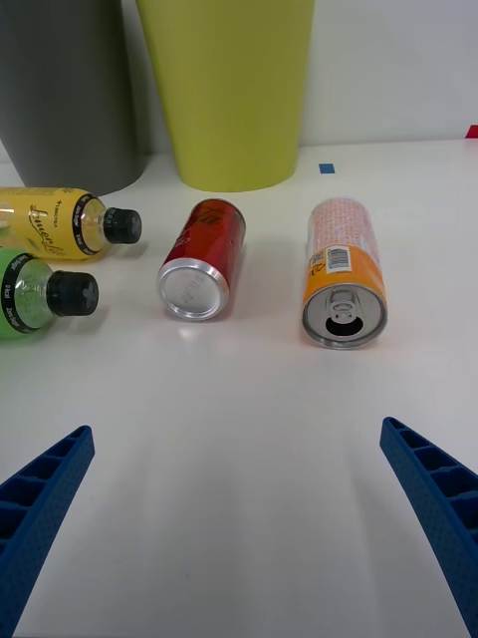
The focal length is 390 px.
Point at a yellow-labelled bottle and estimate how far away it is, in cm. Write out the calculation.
Position in the image: (39, 222)
Endpoints: (69, 258), (71, 189)
Apparent span = sqrt((71 - 69)^2 + (258 - 189)^2) = 69 px
Physical span ≈ 6.1 cm
Distance = focal length * physical span / apparent span = 390 * 6.1 / 69 = 34.5 cm
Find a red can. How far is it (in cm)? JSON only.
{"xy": [198, 275], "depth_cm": 25.9}
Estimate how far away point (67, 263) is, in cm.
36.6
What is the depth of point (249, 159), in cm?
45.4
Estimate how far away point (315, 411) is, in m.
0.222
